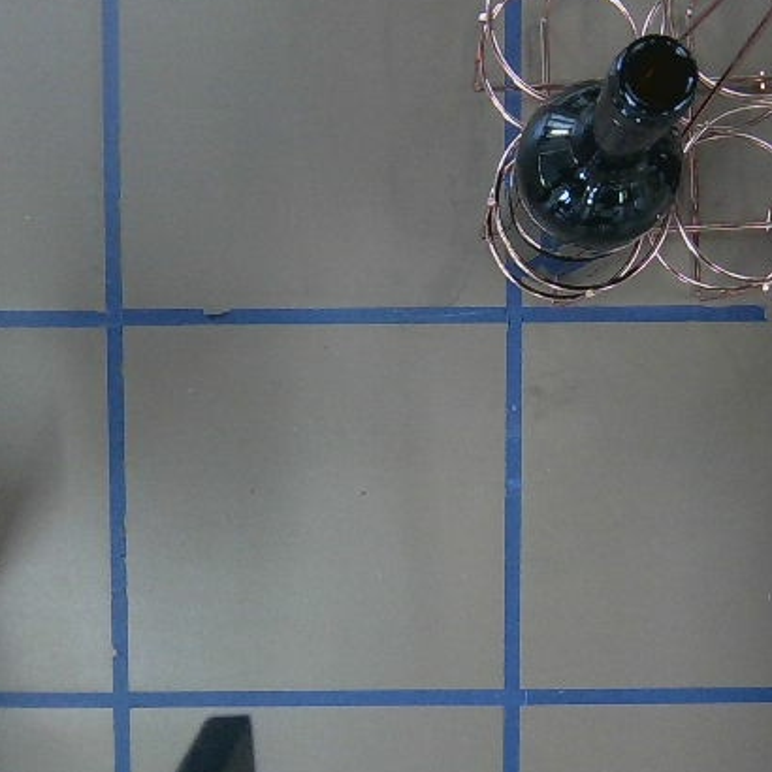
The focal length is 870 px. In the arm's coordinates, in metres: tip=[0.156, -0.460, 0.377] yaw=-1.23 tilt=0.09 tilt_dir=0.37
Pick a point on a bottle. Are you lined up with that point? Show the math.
Bottle: at (601, 153)
Going straight down, the gripper lands at: (472, 503)
Gap right in the image ~ 0.049 m
Gap up in the image ~ 0.158 m
Image right, in the arm's axes = (cos(yaw), sin(yaw)) = (cos(-1.23), sin(-1.23)) = (0.334, -0.942)
Image up, in the arm's axes = (-sin(yaw), cos(yaw)) = (0.942, 0.334)
Move = gap right * image right + gap up * image up = 0.049 * (0.334, -0.942) + 0.158 * (0.942, 0.334) = (0.165, 0.007) m
Goal = tip + move = (0.156, -0.460) + (0.165, 0.007) = (0.321, -0.453) m
Distance to move = sqrt(0.165**2 + 0.007**2) = 0.165 m
Lined up (within 0.02 m)? 0.165 >= 0.02, so no
